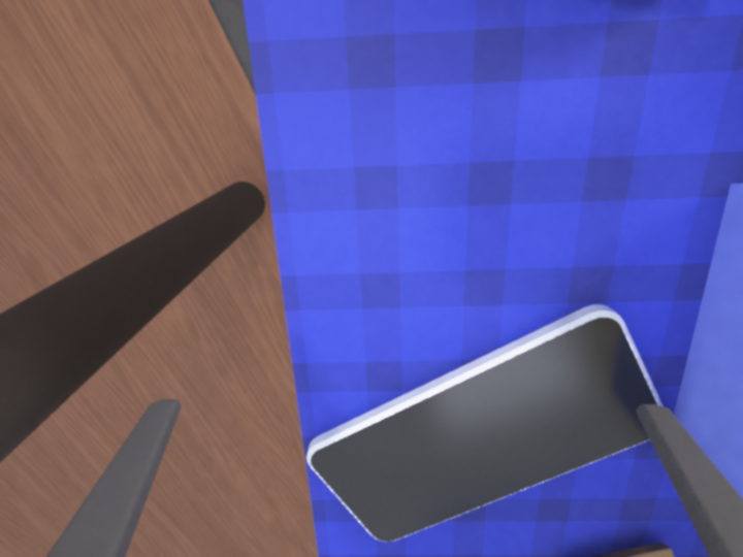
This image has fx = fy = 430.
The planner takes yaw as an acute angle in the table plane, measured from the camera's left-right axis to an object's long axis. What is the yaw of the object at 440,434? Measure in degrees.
32

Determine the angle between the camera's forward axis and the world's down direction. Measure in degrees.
23

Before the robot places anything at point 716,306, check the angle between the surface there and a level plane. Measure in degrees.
90

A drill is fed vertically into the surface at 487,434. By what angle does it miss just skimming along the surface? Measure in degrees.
90

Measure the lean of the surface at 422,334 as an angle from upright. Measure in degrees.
90

